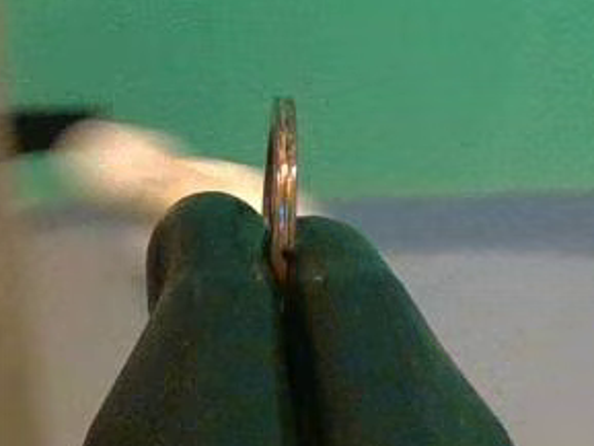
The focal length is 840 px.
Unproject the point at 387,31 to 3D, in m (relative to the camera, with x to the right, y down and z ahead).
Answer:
(0.027, -0.059, 0.260)

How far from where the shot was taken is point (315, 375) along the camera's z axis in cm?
6.9

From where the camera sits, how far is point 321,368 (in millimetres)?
69

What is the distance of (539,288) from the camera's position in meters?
0.357

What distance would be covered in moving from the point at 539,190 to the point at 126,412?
0.265 meters

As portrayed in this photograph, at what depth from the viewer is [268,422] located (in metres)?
0.064

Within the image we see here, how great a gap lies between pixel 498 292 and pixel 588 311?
0.046 meters

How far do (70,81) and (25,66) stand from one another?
0.047 feet

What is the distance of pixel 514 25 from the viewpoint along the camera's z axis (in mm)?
268

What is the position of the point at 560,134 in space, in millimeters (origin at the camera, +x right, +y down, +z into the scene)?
(89, -31, 297)

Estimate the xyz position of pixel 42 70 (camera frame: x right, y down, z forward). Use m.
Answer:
(-0.078, -0.046, 0.245)

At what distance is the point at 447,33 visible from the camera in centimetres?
26.5

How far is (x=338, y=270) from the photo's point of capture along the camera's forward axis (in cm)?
7.9

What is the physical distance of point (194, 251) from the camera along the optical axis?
3.27 inches

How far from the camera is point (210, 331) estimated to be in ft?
0.229
